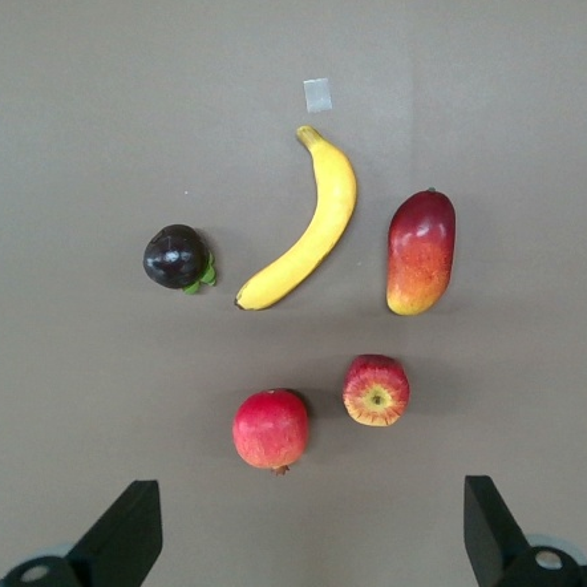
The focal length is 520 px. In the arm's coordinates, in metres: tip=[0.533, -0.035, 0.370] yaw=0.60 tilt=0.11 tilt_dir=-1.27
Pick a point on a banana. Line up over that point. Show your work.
Banana: at (332, 210)
Where the gripper would land: (350, 284)
Offset right in the image ≈ -0.014 m
Offset up in the image ≈ 0.077 m
Image right, in the arm's axes = (cos(yaw), sin(yaw)) = (cos(0.60), sin(0.60)) = (0.825, 0.565)
Image up, in the arm's axes = (-sin(yaw), cos(yaw)) = (-0.565, 0.825)
Move = offset right × image right + offset up × image up = -0.014 × (0.825, 0.565) + 0.077 × (-0.565, 0.825) = (-0.055, 0.056) m
New position = tip + move = (0.533, -0.035) + (-0.055, 0.056) = (0.478, 0.021) m
Length of the move = √((-0.055)² + 0.056²) = 0.078 m
Already lined up (within 0.02 m)? 0.078 ≥ 0.02, so no
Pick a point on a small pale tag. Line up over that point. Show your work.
Small pale tag: at (316, 97)
Where the gripper would land: (350, 284)
Offset right in the image ≈ -0.027 m
Offset up in the image ≈ 0.185 m
Image right, in the arm's axes = (cos(yaw), sin(yaw)) = (cos(0.60), sin(0.60)) = (0.825, 0.565)
Image up, in the arm's axes = (-sin(yaw), cos(yaw)) = (-0.565, 0.825)
Move = offset right × image right + offset up × image up = -0.027 × (0.825, 0.565) + 0.185 × (-0.565, 0.825) = (-0.127, 0.137) m
New position = tip + move = (0.533, -0.035) + (-0.127, 0.137) = (0.406, 0.102) m
Length of the move = √((-0.127)² + 0.137²) = 0.187 m
Already lined up (within 0.02 m)? 0.187 ≥ 0.02, so no
